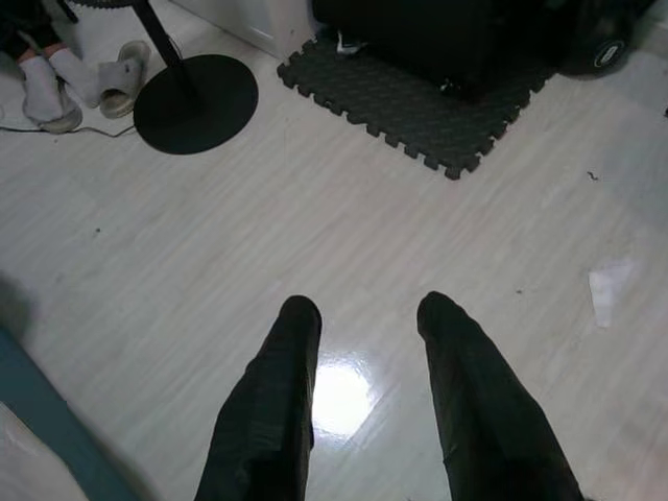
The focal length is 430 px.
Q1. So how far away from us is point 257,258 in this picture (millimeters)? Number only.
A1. 891

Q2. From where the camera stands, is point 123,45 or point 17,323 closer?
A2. point 17,323

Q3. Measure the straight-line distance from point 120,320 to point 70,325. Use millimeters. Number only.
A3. 110

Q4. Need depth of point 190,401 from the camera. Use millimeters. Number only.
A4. 789

